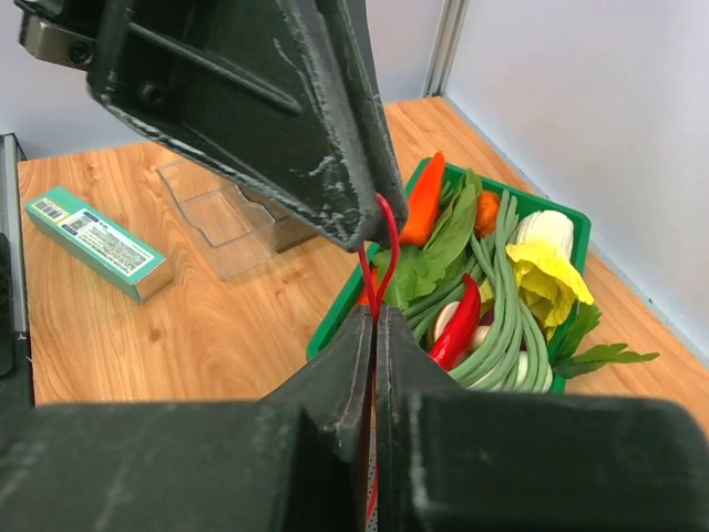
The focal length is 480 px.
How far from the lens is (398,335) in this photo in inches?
4.54

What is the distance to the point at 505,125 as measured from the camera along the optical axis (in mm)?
822

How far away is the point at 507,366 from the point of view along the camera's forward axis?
17.06 inches

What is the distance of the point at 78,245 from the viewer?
54.0cm

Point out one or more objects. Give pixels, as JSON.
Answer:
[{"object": "red wire", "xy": [393, 251]}, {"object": "clear plastic container", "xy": [214, 211]}]

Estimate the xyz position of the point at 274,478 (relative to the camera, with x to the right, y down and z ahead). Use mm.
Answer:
(-5, 14, 33)

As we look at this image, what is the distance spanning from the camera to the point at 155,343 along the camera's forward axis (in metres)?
0.517

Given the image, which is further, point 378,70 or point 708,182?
point 378,70

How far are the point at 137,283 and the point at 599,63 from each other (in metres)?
0.649

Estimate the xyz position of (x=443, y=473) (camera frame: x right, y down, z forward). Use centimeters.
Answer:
(0.6, 1.4, 3.1)

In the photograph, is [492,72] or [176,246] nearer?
[176,246]

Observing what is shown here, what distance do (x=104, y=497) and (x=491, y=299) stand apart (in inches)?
21.14

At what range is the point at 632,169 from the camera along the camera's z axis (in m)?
0.626

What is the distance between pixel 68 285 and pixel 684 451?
2.050 ft

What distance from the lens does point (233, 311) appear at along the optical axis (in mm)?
552

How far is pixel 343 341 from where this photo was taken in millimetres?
112

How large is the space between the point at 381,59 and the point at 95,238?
1.918ft

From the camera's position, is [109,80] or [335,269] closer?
[109,80]
